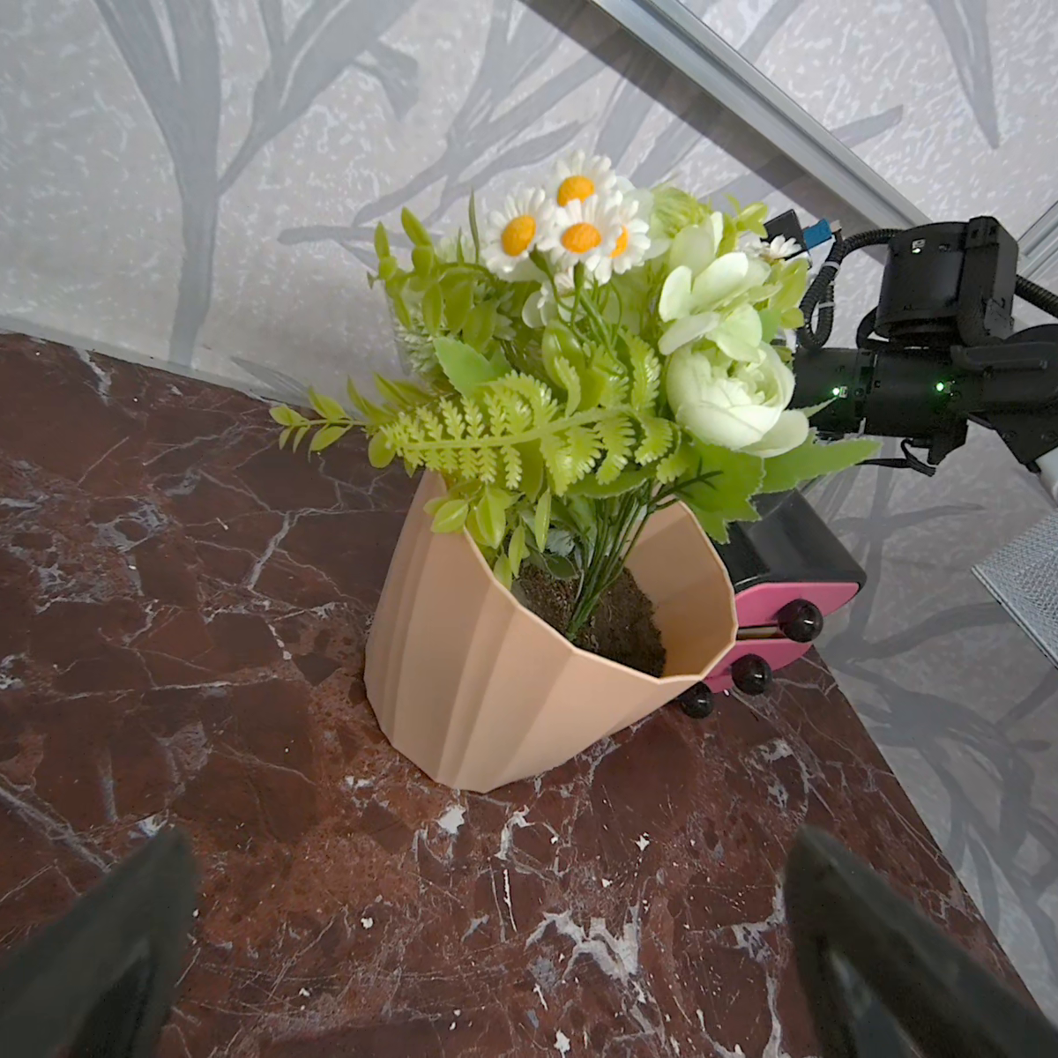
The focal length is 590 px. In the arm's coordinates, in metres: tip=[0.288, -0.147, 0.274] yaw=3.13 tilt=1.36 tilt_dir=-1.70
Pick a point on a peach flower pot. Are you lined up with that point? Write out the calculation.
Peach flower pot: pixel (491, 699)
Where the gripper would land if lowered straight down: below the picture
Offset right in the picture ≈ 0.079 m
Offset up in the picture ≈ 0.136 m
Picture right, in the arm's axes = (cos(yaw), sin(yaw)) = (cos(3.13), sin(3.13)) = (-1.000, 0.012)
Picture up, in the arm's axes = (-sin(yaw), cos(yaw)) = (-0.012, -1.000)
Move = offset right × picture right + offset up × picture up = 0.079 × (-1.000, 0.012) + 0.136 × (-0.012, -1.000) = (-0.081, -0.135) m
Target = tip + move = (0.288, -0.147) + (-0.081, -0.135) = (0.207, -0.282) m
Distance to move = √((-0.081)² + (-0.135)²) = 0.157 m
Lined up (within 0.02 m)? 0.157 ≥ 0.02, so no
